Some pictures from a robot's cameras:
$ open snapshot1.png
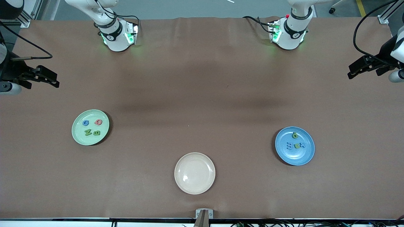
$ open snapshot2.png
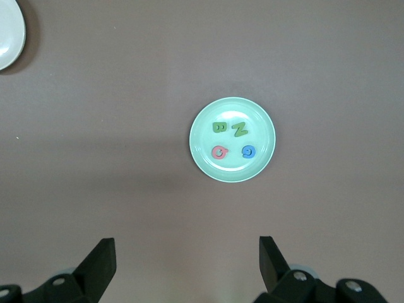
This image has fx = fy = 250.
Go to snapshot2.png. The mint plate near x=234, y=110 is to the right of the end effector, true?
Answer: Yes
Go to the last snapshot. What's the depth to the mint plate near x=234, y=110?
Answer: 57.0cm
